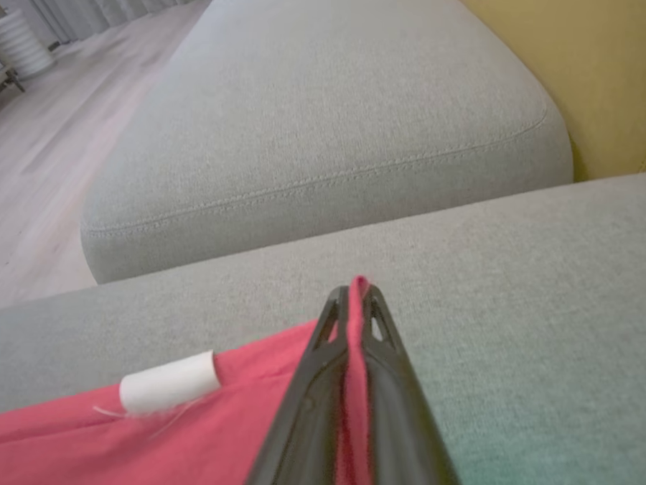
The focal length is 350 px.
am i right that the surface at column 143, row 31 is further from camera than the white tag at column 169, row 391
Yes
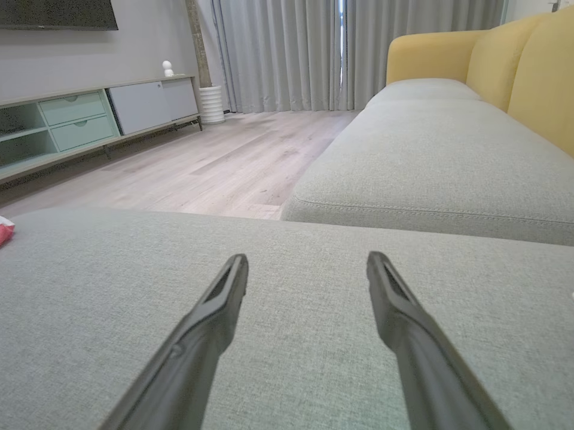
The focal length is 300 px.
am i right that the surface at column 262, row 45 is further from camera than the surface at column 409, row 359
Yes
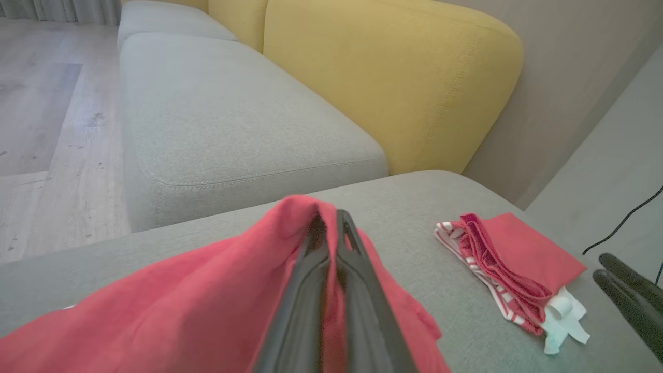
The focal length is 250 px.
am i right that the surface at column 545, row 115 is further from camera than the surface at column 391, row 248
Yes
